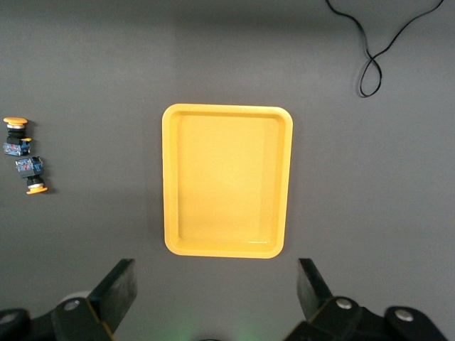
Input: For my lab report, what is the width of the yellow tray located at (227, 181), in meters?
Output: Looks like 0.265 m.
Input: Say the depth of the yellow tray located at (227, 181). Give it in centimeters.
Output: Its depth is about 61.1 cm.
